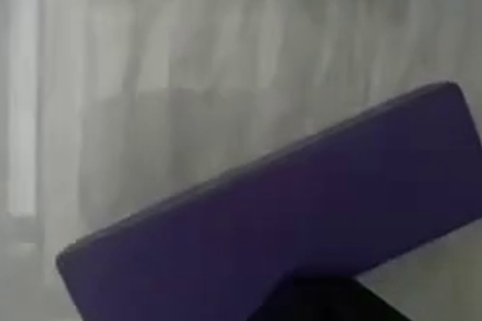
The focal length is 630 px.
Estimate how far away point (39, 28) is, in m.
0.12
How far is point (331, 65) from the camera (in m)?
0.12
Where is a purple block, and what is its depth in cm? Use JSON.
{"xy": [362, 191], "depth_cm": 11.3}
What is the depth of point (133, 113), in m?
0.12
